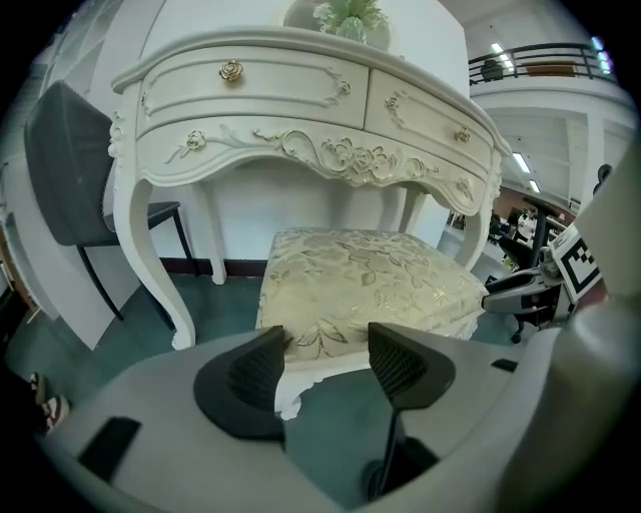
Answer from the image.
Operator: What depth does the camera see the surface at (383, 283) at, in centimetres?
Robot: 12.4 centimetres.
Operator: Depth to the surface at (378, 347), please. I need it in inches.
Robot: 3.1 inches.
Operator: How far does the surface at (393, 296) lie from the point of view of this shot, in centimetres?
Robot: 11.5 centimetres.
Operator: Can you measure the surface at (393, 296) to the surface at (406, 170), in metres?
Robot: 0.238 metres.
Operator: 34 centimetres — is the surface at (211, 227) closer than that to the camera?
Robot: No.
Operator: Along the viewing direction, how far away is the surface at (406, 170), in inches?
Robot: 9.1 inches.
